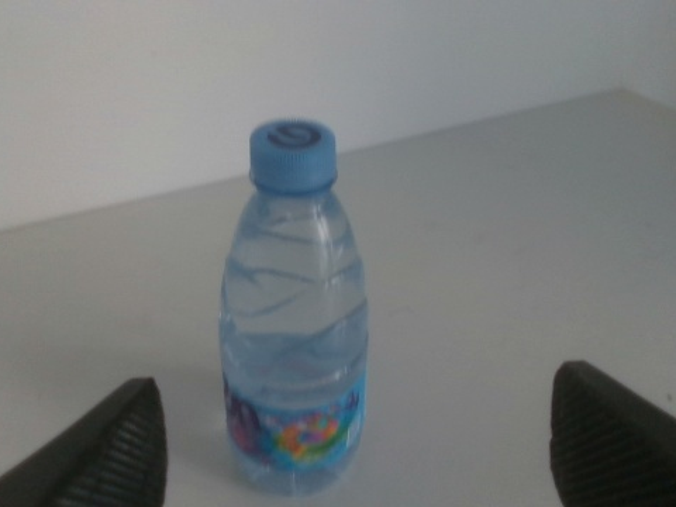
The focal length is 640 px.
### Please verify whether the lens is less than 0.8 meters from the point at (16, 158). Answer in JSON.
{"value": true}

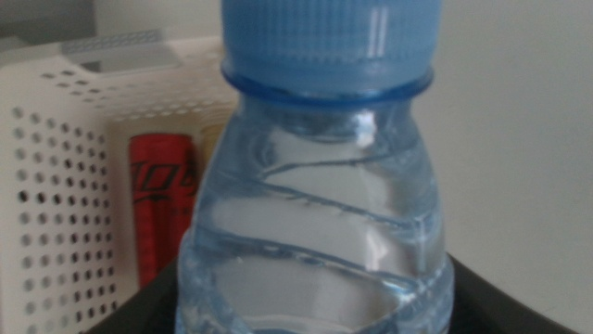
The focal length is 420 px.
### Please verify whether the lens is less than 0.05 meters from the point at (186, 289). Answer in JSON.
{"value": false}

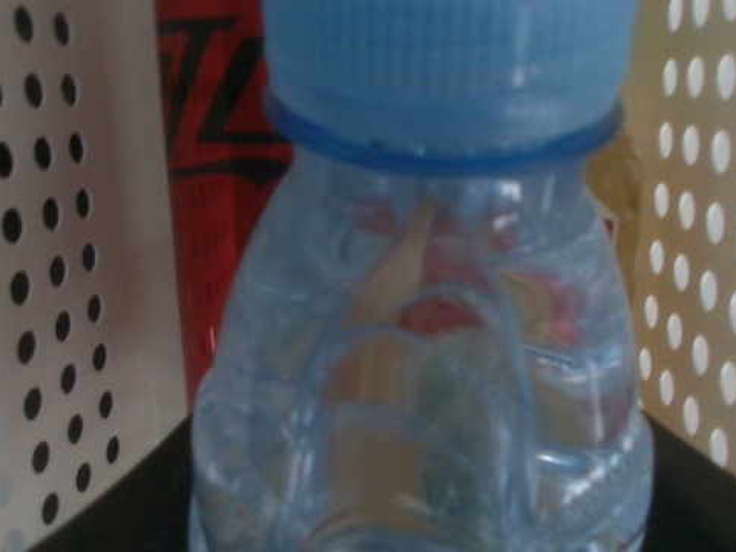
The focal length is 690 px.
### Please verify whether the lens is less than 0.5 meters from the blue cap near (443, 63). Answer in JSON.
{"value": true}

